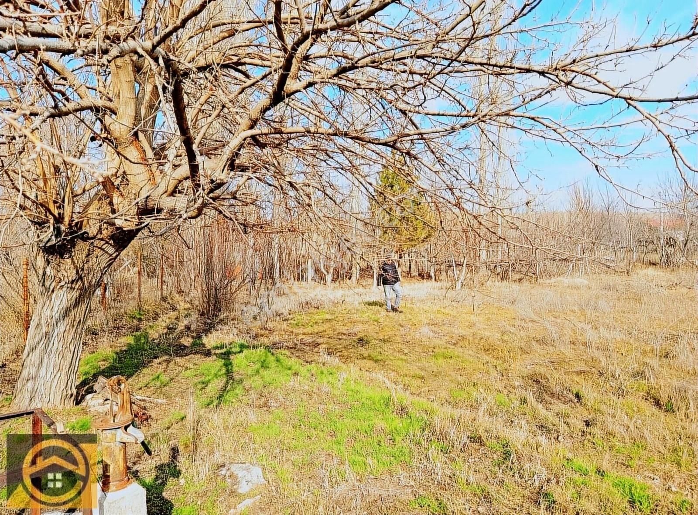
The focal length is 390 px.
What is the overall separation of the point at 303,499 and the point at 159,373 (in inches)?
156

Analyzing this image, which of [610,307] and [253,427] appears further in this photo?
[610,307]

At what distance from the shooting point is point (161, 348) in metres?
7.30

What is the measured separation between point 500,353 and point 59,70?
24.3 feet

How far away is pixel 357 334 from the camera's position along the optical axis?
9031 millimetres

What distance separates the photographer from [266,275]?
38.3ft

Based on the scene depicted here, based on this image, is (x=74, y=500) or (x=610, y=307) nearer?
(x=74, y=500)

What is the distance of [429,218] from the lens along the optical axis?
148 inches

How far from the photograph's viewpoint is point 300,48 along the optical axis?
278 cm

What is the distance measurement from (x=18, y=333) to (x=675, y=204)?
30.8ft

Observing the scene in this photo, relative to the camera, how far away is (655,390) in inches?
194

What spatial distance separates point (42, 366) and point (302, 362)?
11.4ft

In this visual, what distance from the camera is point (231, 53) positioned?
4219 mm

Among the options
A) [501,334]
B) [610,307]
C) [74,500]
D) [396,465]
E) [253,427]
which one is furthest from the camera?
[610,307]

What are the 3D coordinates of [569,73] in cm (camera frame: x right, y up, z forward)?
(167, 139, 294)

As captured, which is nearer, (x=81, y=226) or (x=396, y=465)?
(x=396, y=465)

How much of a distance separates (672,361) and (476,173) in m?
5.01

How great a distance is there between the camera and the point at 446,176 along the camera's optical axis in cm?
368

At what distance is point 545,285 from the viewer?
1458 centimetres

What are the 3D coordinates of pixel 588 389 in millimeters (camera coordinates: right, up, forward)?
(3081, -1705, 5008)

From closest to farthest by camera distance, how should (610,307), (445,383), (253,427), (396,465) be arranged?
(396,465)
(253,427)
(445,383)
(610,307)

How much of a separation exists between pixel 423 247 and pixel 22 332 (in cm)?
752

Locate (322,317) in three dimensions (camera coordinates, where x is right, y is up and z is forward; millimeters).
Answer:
(-760, -1739, 11195)
